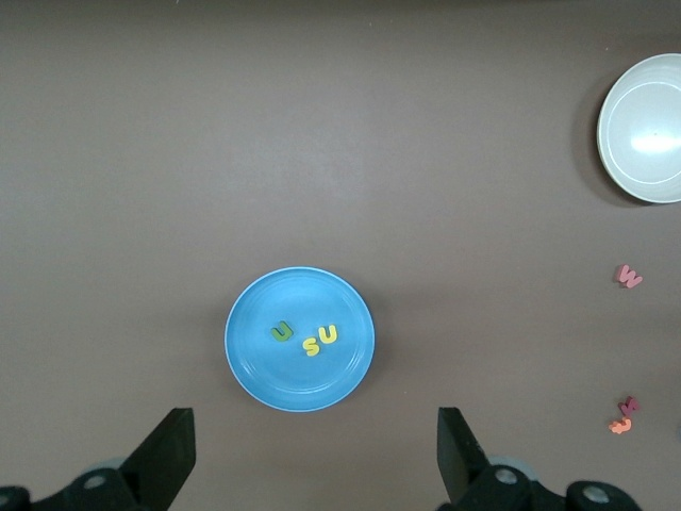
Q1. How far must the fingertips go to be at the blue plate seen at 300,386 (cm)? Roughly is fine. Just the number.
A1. 43

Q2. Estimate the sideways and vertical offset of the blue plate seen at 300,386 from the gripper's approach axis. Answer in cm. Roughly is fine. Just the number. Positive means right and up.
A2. [-5, -15]

